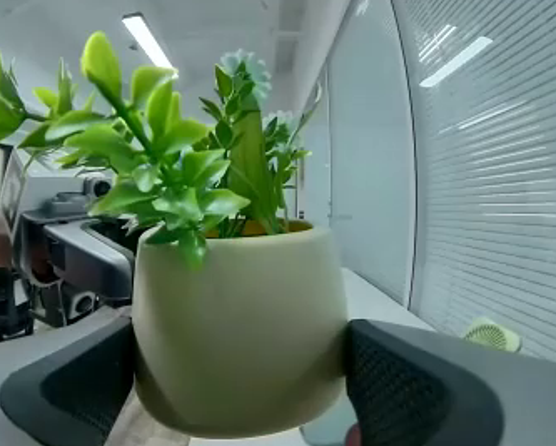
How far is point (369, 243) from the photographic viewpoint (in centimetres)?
124.5

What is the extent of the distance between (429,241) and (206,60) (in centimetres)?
364.5

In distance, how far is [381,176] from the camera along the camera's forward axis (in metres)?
1.098

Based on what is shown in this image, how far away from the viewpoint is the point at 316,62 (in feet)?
6.678

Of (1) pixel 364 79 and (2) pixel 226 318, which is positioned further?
(1) pixel 364 79

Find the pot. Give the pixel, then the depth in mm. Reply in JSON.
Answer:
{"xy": [237, 328], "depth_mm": 65}

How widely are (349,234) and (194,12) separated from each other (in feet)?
9.002

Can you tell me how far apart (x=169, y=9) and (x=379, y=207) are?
2.845 meters

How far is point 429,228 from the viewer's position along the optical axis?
2.599ft

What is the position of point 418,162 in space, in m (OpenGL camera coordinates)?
(0.490, 0.197, -0.817)

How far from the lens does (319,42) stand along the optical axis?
1.837 metres

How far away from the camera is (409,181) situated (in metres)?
0.863

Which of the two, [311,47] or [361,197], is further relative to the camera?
[311,47]

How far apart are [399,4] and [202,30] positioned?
262.3 cm

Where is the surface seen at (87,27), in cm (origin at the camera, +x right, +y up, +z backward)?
(-216.6, 224.0, -189.6)

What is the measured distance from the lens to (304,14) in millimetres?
2242

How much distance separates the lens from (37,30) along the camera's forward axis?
5.251 feet
